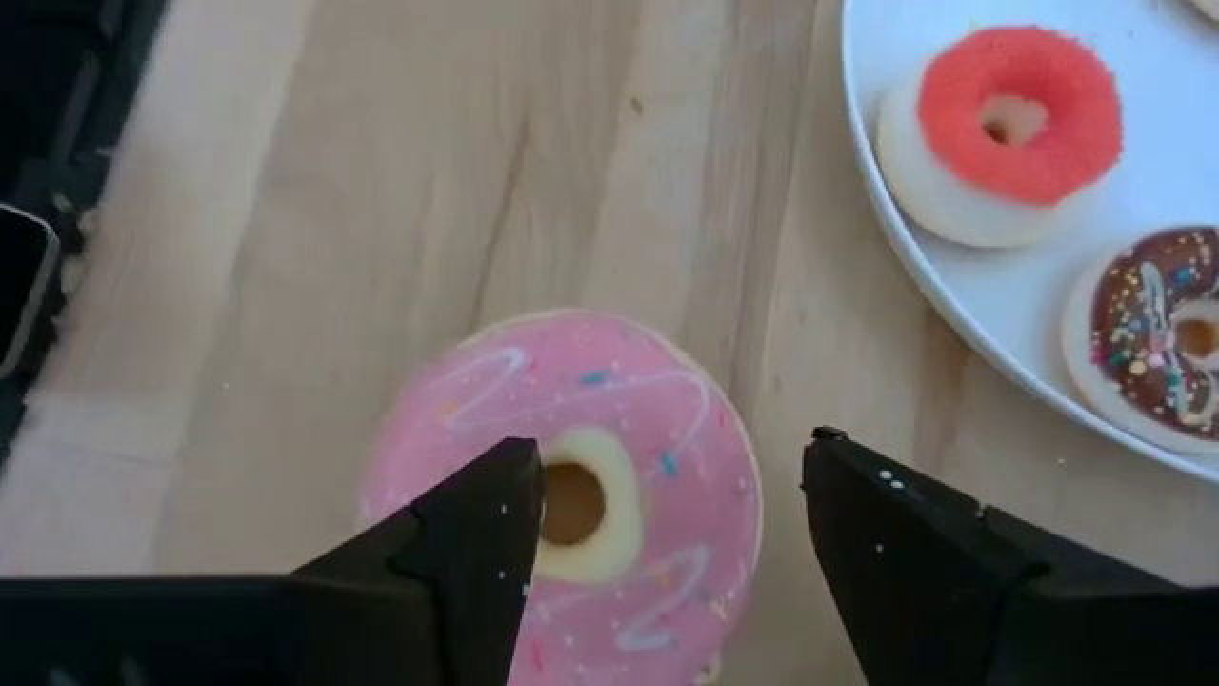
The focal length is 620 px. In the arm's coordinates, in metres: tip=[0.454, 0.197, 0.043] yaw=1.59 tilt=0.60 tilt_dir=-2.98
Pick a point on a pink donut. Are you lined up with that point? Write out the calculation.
Pink donut: at (564, 372)
Going straight down, the gripper lands at: (674, 453)
Gap right in the picture ≈ -0.021 m
Gap up in the picture ≈ 0.015 m
Picture right, in the arm's axes = (cos(yaw), sin(yaw)) = (cos(1.59), sin(1.59)) = (-0.019, 1.000)
Picture up, in the arm's axes = (-sin(yaw), cos(yaw)) = (-1.000, -0.019)
Move = gap right × picture right + gap up × picture up = -0.021 × (-0.019, 1.000) + 0.015 × (-1.000, -0.019) = (-0.015, -0.021) m
Goal = tip + move = (0.454, 0.197) + (-0.015, -0.021) = (0.439, 0.176) m
Length of the move = √((-0.015)² + (-0.021)²) = 0.026 m
Lined up (within 0.02 m)? 0.026 ≥ 0.02, so no
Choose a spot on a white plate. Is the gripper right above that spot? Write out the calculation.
White plate: at (997, 288)
Going straight down, the gripper lands at: (674, 453)
Gap right in the picture ≈ 0.070 m
Gap up in the picture ≈ 0.036 m
Picture right, in the arm's axes = (cos(yaw), sin(yaw)) = (cos(1.59), sin(1.59)) = (-0.019, 1.000)
Picture up, in the arm's axes = (-sin(yaw), cos(yaw)) = (-1.000, -0.019)
Move = gap right × picture right + gap up × picture up = 0.070 × (-0.019, 1.000) + 0.036 × (-1.000, -0.019) = (-0.037, 0.069) m
Goal = tip + move = (0.454, 0.197) + (-0.037, 0.069) = (0.417, 0.266) m
Length of the move = √((-0.037)² + 0.069²) = 0.078 m
Lined up (within 0.02 m)? 0.078 ≥ 0.02, so no
